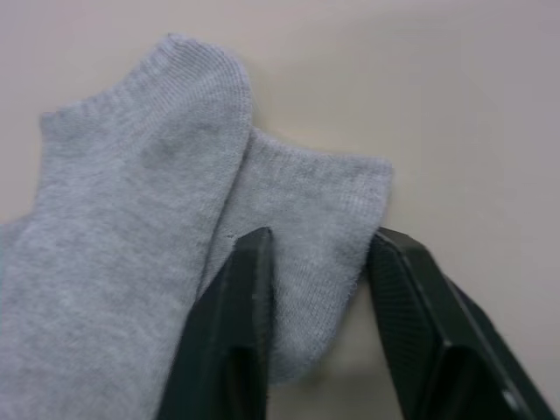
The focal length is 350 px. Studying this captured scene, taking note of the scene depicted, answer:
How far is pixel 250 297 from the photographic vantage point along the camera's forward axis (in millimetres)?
66

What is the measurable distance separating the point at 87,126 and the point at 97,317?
0.069 m

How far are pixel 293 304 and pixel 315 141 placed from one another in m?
0.050

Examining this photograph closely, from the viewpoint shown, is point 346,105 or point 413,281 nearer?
point 413,281

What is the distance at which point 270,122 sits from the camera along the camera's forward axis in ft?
0.362

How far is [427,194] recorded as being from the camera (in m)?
0.091

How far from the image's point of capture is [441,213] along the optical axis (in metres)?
0.090

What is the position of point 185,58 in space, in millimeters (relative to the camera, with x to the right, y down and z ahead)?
(-31, -50, 114)

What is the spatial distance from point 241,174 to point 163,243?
0.029m

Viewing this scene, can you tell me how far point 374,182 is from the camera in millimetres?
93

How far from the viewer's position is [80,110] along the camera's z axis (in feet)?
0.413

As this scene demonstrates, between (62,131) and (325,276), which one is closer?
(325,276)

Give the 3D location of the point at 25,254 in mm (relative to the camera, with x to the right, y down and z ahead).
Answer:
(-78, 14, 105)

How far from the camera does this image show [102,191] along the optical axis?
0.344 ft

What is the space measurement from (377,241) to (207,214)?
0.152ft

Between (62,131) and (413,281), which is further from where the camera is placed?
(62,131)

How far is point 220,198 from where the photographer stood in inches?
3.83

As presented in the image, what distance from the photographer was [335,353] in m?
0.089

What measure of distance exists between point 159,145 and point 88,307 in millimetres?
50

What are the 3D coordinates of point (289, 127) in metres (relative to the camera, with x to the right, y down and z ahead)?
(0.003, -0.026, 0.109)
